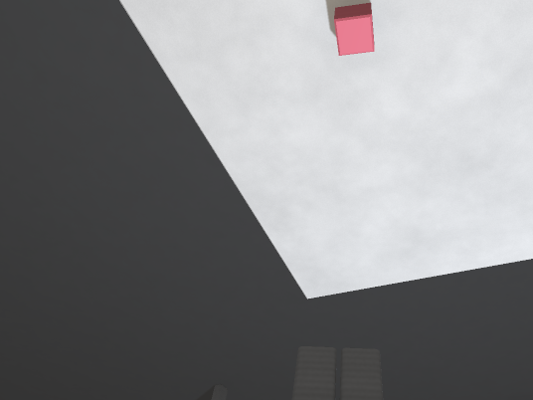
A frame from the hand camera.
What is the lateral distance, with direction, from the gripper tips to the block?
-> right by 4mm
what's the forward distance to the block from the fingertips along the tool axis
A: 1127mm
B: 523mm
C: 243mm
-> C: 243mm
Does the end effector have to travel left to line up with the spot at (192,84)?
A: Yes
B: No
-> A: Yes
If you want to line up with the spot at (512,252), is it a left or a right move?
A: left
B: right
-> B: right
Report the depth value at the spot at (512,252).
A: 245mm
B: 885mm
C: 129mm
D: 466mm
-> D: 466mm
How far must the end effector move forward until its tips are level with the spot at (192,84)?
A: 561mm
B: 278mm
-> B: 278mm
